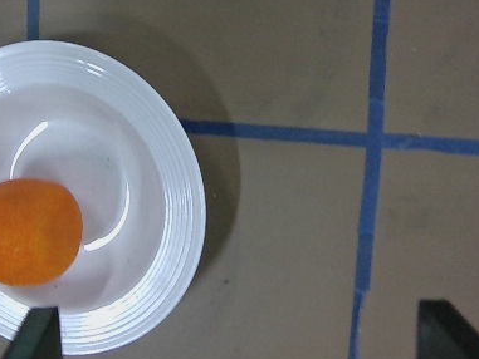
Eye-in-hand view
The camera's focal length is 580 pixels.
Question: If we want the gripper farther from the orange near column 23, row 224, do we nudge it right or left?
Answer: right

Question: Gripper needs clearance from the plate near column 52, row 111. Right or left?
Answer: right

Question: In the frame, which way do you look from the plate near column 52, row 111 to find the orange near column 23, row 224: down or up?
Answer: down

